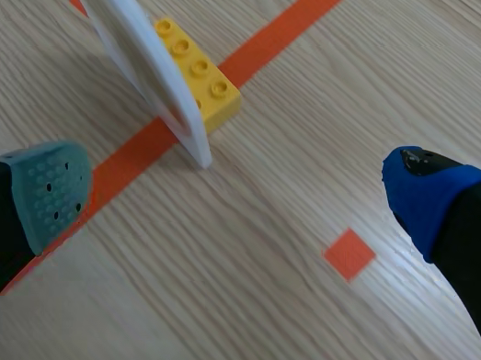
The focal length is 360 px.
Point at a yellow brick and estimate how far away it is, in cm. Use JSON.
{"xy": [218, 97], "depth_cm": 18.0}
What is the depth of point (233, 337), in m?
0.168
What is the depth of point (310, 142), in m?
0.198
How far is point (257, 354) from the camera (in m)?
0.166
